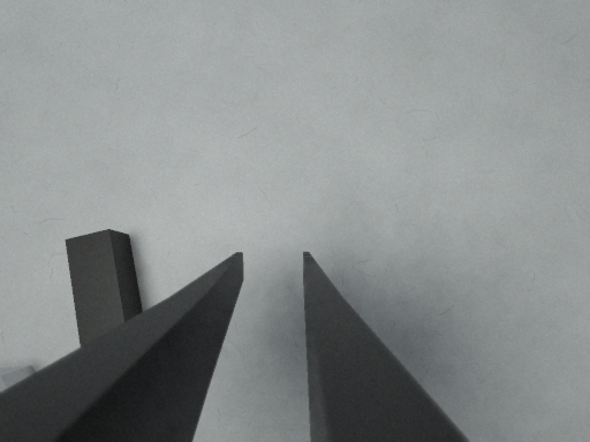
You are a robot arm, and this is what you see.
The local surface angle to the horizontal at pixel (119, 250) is 90°.
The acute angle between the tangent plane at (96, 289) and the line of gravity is 90°.
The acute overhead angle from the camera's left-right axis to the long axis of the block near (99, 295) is 75°.
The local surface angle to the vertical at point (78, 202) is 90°.
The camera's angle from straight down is 10°.
